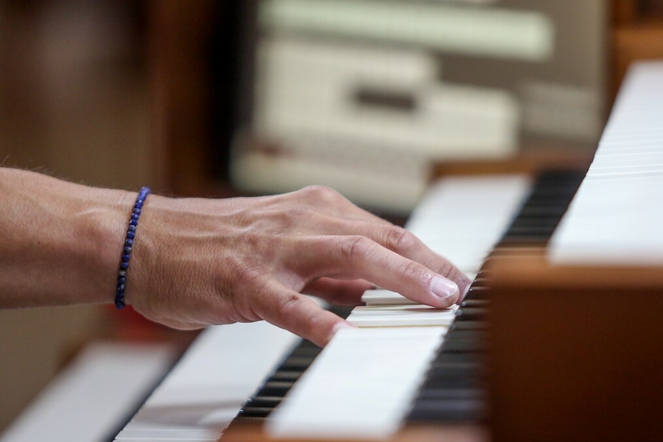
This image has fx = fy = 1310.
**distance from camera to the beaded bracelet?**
That's 648 millimeters.

